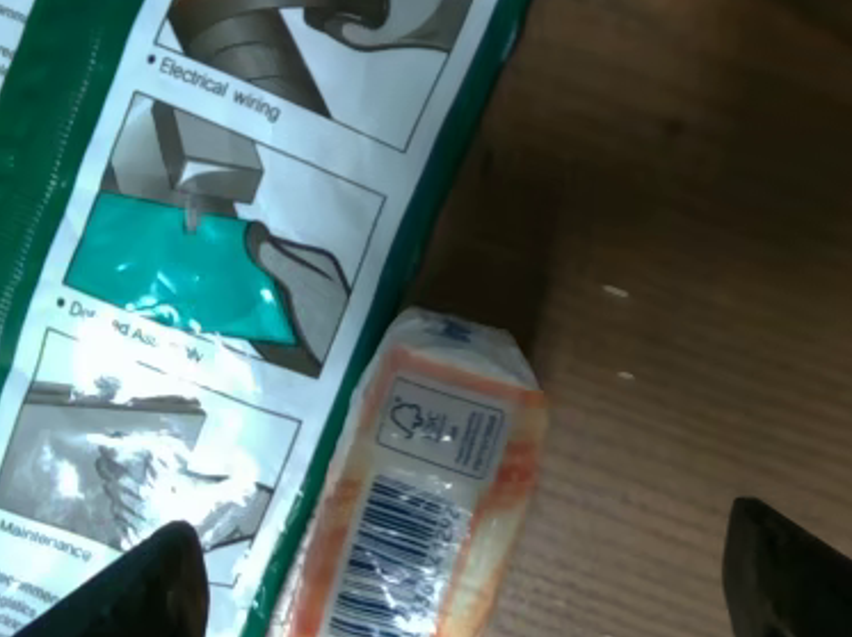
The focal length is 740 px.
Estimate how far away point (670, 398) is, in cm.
15.6
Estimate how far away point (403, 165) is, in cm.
14.4
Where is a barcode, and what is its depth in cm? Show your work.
Position in the image: (414, 523)
Edge pixels: (348, 560), (444, 590)
Size in pixels = √((444 − 348)² + (590 − 560)²) = 101 px
True size ≈ 1.5 cm
Distance = focal length × true size ÷ size in pixels = 740 × 1.5 ÷ 101 = 11.0 cm
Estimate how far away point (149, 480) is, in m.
0.14
